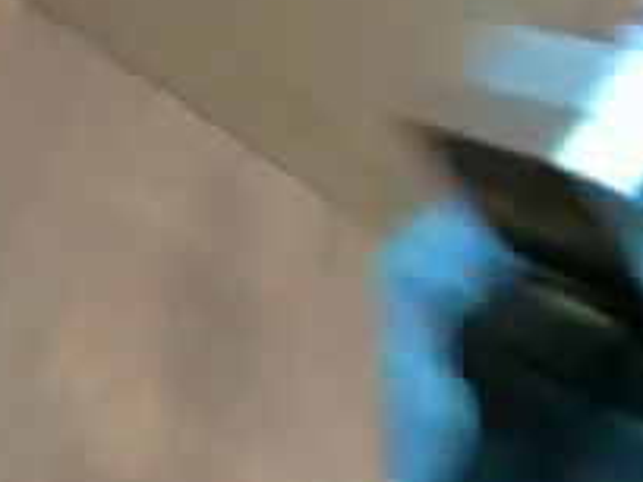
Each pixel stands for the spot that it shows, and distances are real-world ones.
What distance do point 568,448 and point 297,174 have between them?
697mm

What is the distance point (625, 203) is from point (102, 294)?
495 millimetres

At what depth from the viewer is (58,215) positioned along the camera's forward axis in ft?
2.121

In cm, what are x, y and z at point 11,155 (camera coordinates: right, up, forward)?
(-20.3, 5.7, 65.3)

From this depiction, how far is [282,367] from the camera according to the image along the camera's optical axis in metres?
0.708

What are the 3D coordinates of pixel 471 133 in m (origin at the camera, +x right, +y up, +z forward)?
(0.024, 0.018, 0.185)

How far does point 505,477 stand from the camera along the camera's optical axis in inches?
8.02

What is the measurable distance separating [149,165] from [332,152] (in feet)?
0.594

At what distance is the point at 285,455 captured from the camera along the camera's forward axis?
652 millimetres

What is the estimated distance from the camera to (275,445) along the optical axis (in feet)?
2.143

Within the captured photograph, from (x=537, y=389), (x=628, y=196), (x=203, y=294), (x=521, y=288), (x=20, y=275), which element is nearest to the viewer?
(x=628, y=196)

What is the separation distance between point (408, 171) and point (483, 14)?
0.477 feet

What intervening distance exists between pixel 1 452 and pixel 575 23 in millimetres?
530

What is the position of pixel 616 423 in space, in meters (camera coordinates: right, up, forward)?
(0.051, -0.033, 0.204)

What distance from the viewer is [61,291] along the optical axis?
0.605 metres

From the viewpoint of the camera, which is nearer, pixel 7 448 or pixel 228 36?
pixel 7 448

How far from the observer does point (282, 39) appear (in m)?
0.816

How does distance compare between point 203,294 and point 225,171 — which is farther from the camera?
point 225,171

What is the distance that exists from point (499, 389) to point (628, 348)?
0.025 m

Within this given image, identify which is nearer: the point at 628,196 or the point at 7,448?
the point at 628,196

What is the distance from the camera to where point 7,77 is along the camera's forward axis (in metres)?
0.705

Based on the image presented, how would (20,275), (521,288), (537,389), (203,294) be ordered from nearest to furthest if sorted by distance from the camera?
(537,389), (521,288), (20,275), (203,294)

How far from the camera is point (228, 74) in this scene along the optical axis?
2.740 ft
